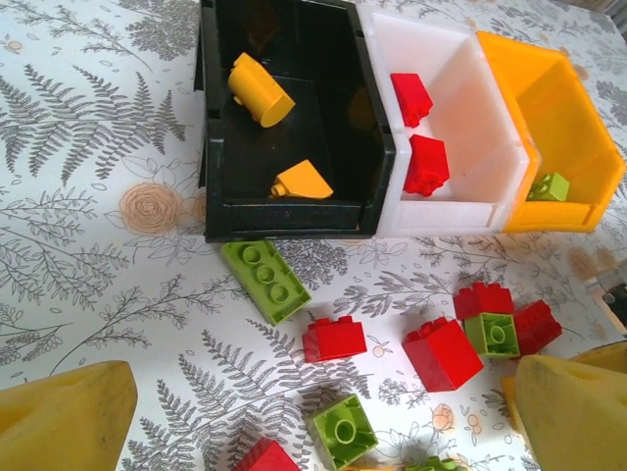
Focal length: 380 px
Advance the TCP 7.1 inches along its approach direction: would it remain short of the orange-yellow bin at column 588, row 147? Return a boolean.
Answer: True
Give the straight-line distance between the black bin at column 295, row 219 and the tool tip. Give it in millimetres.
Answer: About 166 millimetres.
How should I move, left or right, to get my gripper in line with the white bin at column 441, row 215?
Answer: Right.
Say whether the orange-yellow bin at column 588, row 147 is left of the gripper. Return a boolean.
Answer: False
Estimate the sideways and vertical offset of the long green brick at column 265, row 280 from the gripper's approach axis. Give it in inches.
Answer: 1.5 inches left; 2.7 inches down.
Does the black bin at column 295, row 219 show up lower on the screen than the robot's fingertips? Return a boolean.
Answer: False.
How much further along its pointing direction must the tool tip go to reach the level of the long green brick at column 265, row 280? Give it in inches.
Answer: About 6.0 inches.
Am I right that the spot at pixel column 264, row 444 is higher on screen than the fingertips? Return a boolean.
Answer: False.
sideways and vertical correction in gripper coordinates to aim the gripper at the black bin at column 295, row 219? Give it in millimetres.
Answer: 17 millimetres left; 29 millimetres down.
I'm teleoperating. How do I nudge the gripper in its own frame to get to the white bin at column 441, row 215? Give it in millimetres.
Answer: 93 millimetres right; 42 millimetres down; 202 millimetres forward.
